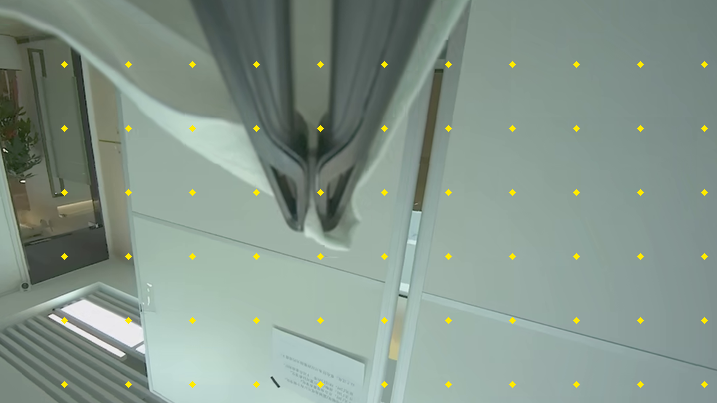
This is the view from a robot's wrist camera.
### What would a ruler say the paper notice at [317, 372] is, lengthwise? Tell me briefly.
Estimated 311 mm.

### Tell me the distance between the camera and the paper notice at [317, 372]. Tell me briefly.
Approximately 1031 mm.

